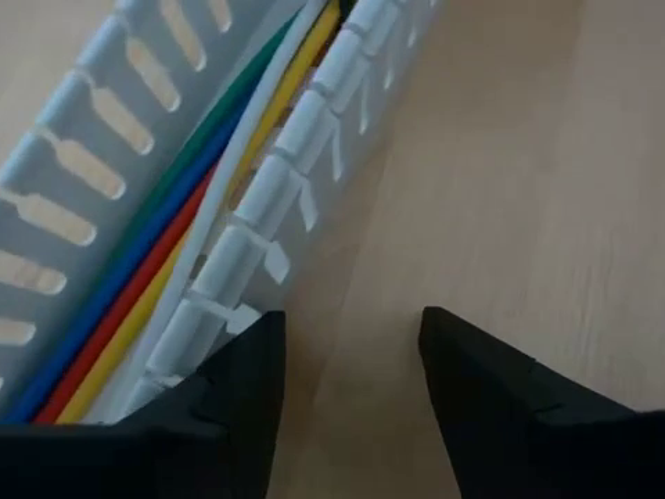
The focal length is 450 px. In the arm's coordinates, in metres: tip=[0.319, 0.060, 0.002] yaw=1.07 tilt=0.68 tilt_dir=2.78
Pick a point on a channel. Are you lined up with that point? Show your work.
Channel: pixel (100, 180)
Going straight down, the gripper lands at: (351, 334)
Error right in the image ≈ -0.063 m
Error up in the image ≈ 0.037 m
Image right, in the arm's axes = (cos(yaw), sin(yaw)) = (cos(1.07), sin(1.07)) = (0.480, 0.877)
Image up, in the arm's axes = (-sin(yaw), cos(yaw)) = (-0.877, 0.480)
Move = error right * image right + error up * image up = -0.063 * (0.480, 0.877) + 0.037 * (-0.877, 0.480) = (-0.063, -0.037) m
Target = tip + move = (0.319, 0.060) + (-0.063, -0.037) = (0.256, 0.023) m
Length of the move = sqrt((-0.063)^2 + (-0.037)^2) = 0.073 m
Lined up (within 0.02 m)? 0.073 >= 0.02, so no
